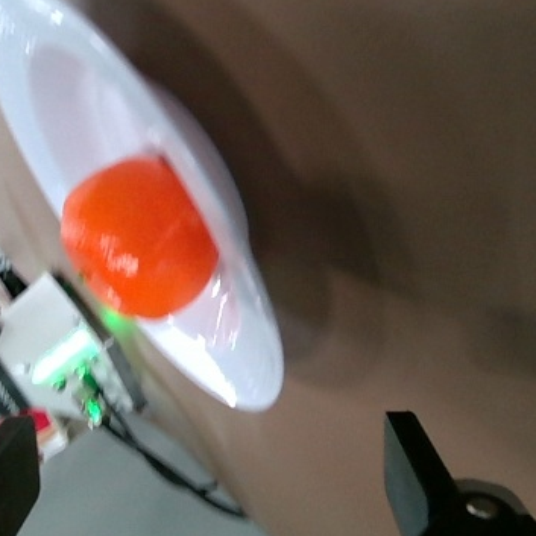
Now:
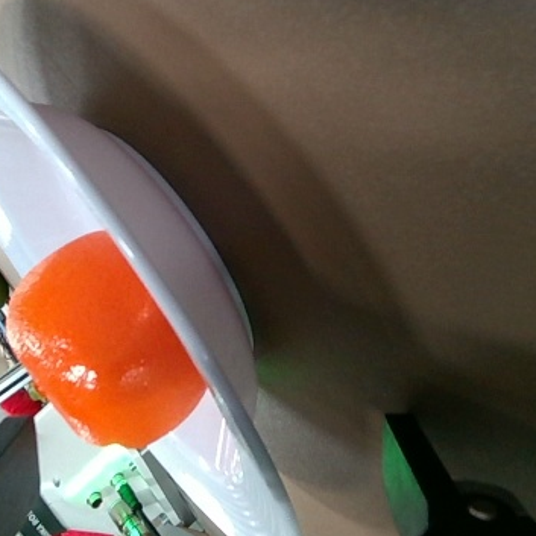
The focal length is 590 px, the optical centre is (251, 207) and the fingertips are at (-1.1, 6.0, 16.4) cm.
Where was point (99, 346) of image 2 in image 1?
[143, 242]
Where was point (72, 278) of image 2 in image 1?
[124, 188]
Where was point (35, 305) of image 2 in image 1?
[92, 208]
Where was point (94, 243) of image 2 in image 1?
[144, 162]
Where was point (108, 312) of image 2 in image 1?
[151, 216]
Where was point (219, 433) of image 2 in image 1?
[218, 310]
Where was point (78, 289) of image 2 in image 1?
[129, 197]
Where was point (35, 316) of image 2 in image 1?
[92, 216]
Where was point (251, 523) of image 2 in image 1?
[237, 375]
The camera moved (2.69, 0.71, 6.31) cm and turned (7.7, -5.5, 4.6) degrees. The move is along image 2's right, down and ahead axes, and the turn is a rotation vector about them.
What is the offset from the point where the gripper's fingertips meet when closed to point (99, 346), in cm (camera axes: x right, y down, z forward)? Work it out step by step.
In image 1: (143, 242)
Lens distortion: small
With the camera's turn undone = (143, 242) rotated by (-7.7, 5.5, -4.6) degrees = (206, 328)
Parallax in x = 206 − 99 = 107 px
Pixels from centre = 206 − 251 = -45 px
Depth = (focal length × move right − pixels from centre × move ahead) ÷ parallax = (590 × 2.69 − (-45) × 6.31) ÷ 107 = (1587.1 − (-283.95)) ÷ 107 = 1871.05 ÷ 107 = 17.5 cm
Right of the camera = (x − centre x) × depth ÷ focal length = (99 − 251) × 17.5 ÷ 590 = -4.5 cm
Down from the camera = (y − centre y) × depth ÷ focal length = (346 − 207) × 17.5 ÷ 590 = 4.1 cm
Offset = (right, down, depth) − fingertips = (-4.5, 4.1, 17.5) − (-1.1, 6.0, 16.4) = (-3.4, -1.9, 1.1) cm
Between the fingers? maybe
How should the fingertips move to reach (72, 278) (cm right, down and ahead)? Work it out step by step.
In image 1: (124, 188)
Lens distortion: small
With the camera's turn undone = (124, 188) rotated by (-7.7, 5.5, -4.6) degrees = (184, 275)
Parallax in x = 184 − 72 = 112 px
Pixels from centre = 184 − 251 = -67 px
Depth = (focal length × move right − pixels from centre × move ahead) ÷ parallax = (590 × 2.69 − (-67) × 6.31) ÷ 112 = (1587.1 − (-422.77)) ÷ 112 = 2009.87 ÷ 112 = 17.9 cm
Right of the camera = (x − centre x) × depth ÷ focal length = (72 − 251) × 17.9 ÷ 590 = -5.4 cm
Down from the camera = (y − centre y) × depth ÷ focal length = (278 − 207) × 17.9 ÷ 590 = 2.2 cm
Offset = (right, down, depth) − fingertips = (-5.4, 2.2, 17.9) − (-1.1, 6.0, 16.4) = (-4.3, -3.8, 1.5) cm
Between the fingers? no
